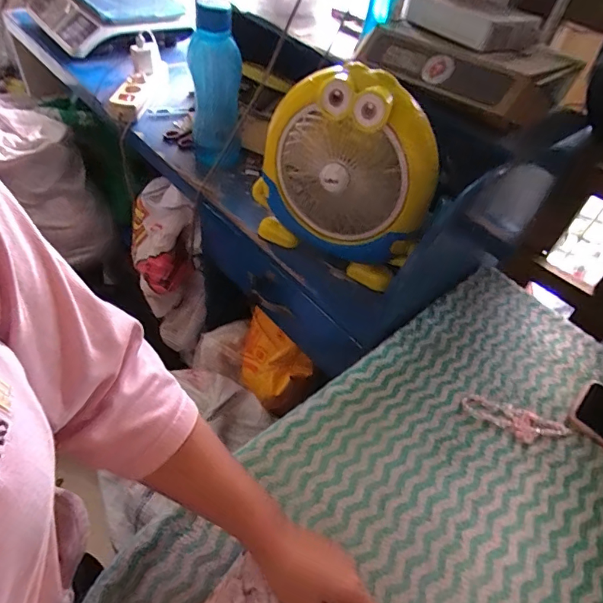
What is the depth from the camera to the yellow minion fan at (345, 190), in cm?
60.8
